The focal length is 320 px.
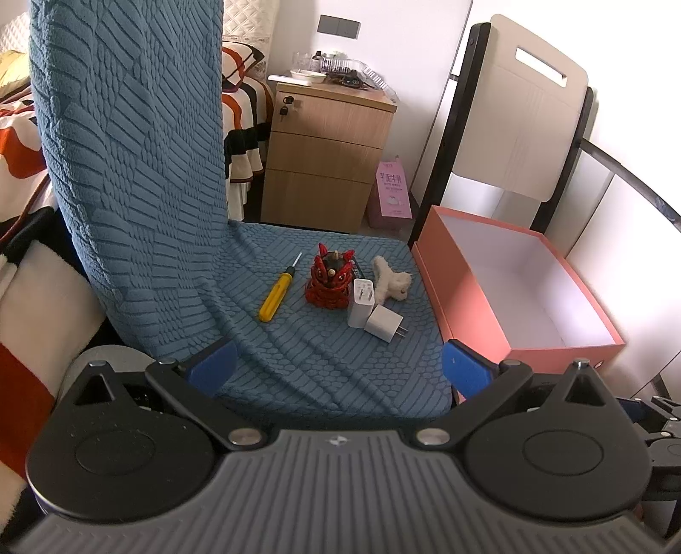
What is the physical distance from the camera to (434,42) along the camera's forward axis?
116.9 cm

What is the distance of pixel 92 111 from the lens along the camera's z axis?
0.512 feet

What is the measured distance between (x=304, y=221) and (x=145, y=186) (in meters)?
1.018

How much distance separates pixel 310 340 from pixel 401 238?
1.087 meters

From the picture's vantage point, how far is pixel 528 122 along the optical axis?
1.698 ft

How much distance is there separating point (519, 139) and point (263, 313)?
581 millimetres

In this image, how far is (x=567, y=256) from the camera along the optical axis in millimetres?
611

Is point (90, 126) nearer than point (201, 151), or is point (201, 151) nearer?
point (90, 126)

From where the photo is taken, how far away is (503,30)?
403 mm

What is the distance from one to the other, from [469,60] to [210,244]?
1.817ft

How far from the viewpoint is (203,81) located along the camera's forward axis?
14.27 inches

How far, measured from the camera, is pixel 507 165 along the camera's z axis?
1.879 ft

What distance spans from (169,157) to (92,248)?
162mm

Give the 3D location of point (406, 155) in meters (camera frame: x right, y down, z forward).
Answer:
(0.335, -0.588, 1.562)

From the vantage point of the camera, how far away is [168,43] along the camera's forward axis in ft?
0.776

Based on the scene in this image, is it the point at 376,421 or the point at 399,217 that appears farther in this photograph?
the point at 399,217

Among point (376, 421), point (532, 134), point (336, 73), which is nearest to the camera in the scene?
point (376, 421)

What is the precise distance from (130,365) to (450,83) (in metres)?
1.579

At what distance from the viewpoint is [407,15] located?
107.8 centimetres

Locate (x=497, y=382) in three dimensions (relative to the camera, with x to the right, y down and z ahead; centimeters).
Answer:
(4.6, 3.3, 8.2)

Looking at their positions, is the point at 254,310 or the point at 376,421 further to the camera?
the point at 254,310

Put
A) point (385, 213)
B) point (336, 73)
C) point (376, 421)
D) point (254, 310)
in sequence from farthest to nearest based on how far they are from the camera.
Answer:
point (385, 213), point (336, 73), point (254, 310), point (376, 421)

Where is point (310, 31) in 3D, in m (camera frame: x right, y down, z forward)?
(-0.136, -1.036, 1.106)
